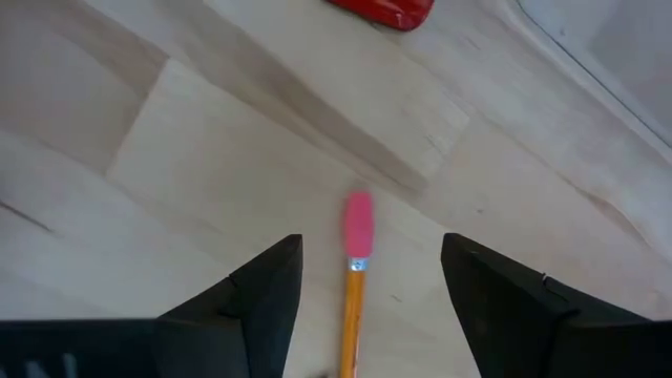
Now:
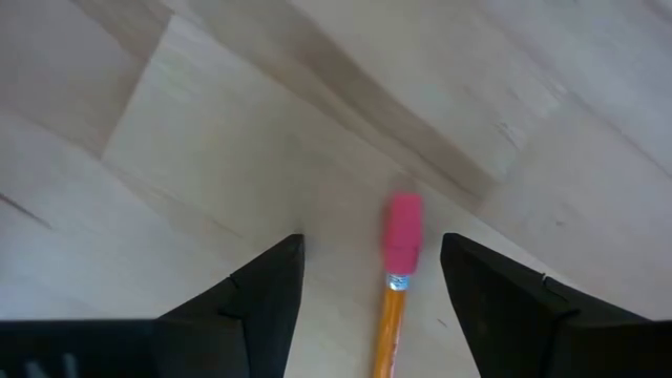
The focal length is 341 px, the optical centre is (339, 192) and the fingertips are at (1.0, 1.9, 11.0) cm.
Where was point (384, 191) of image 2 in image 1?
[341, 190]
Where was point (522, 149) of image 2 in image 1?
[446, 155]
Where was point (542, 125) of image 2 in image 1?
[460, 136]
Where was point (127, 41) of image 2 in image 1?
[130, 80]
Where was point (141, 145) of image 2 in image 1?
[141, 163]
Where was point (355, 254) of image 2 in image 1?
[320, 243]
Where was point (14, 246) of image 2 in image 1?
[19, 251]
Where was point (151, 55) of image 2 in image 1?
[150, 91]
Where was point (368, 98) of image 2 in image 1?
[326, 119]
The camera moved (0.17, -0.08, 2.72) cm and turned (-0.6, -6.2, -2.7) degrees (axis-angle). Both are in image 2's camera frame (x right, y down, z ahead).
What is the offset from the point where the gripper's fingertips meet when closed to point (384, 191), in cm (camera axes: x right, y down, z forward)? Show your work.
Match in image 1: (341, 190)
Lens distortion: small
Without the rotation = (341, 190) rotated by (0.6, 6.2, 2.7) degrees = (378, 187)
Shift in x = 378 − 384 = -6 px, too small to triangulate
Depth by eye ≈ 10.8 cm
Right of the camera = (x − centre x) × depth / focal length = (384 − 339) × 10.8 / 341 = 1.4 cm
Down from the camera = (y − centre y) × depth / focal length = (191 − 192) × 10.8 / 341 = 0.0 cm
Offset = (right, down, depth) − fingertips = (1.4, 0.0, 10.8) − (1.0, 1.9, 11.0) = (0.4, -1.9, -0.2) cm
Between the fingers? no
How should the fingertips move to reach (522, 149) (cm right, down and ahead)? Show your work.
Match in image 1: (446, 155)
Lens distortion: small
Without the rotation = (446, 155) rotated by (0.6, 6.2, 2.7) degrees = (490, 156)
Shift in x = 490 − 522 = -32 px
Pixels from centre = 490 − 339 = 151 px
Depth = (focal length × move right − pixels from centre × move ahead) / shift = (341 × 0.17 − 151 × 2.72) / (-32) = (57.97 − 410.72) / (-32) = -352.75 / (-32) = 11.0 cm
Right of the camera = (x − centre x) × depth / focal length = (522 − 339) × 11.0 / 341 = 5.9 cm
Down from the camera = (y − centre y) × depth / focal length = (149 − 192) × 11.0 / 341 = -1.4 cm
Offset = (right, down, depth) − fingertips = (5.9, -1.4, 11.0) − (1.0, 1.9, 11.0) = (4.9, -3.3, 0.0) cm
Between the fingers? no
